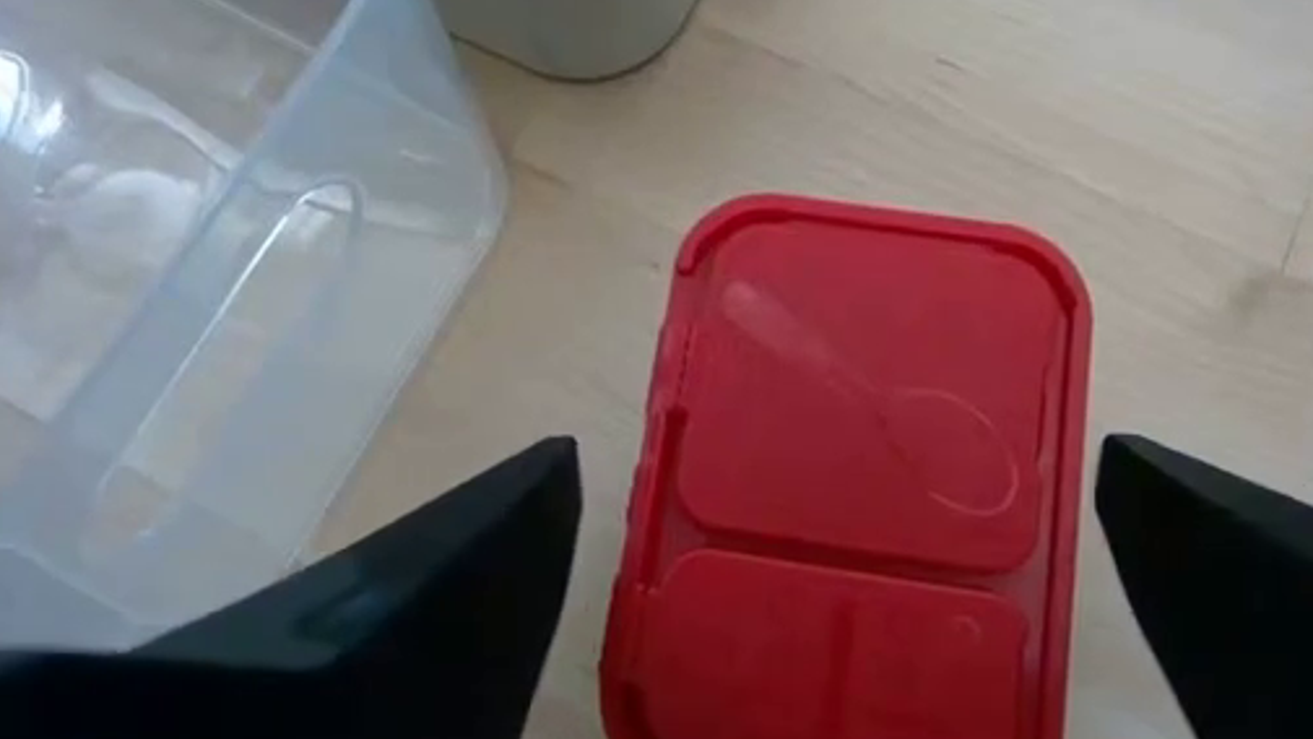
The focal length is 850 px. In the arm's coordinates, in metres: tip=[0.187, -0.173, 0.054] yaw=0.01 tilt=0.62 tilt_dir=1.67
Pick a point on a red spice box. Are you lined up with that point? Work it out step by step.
Red spice box: at (854, 500)
Where the gripper would land if lowered vertically: (837, 477)
Error right in the image ≈ 0.002 m
Error up in the image ≈ -0.004 m
Image right, in the arm's axes = (cos(yaw), sin(yaw)) = (cos(0.01), sin(0.01)) = (1.000, 0.010)
Image up, in the arm's axes = (-sin(yaw), cos(yaw)) = (-0.010, 1.000)
Move = error right × image right + error up × image up = 0.002 × (1.000, 0.010) + (-0.004) × (-0.010, 1.000) = (0.002, -0.004) m
Target = tip + move = (0.187, -0.173) + (0.002, -0.004) = (0.189, -0.177) m
Distance to move = √(0.002² + (-0.004)²) = 0.004 m
Lined up (within 0.02 m)? 0.004 < 0.02, so yes
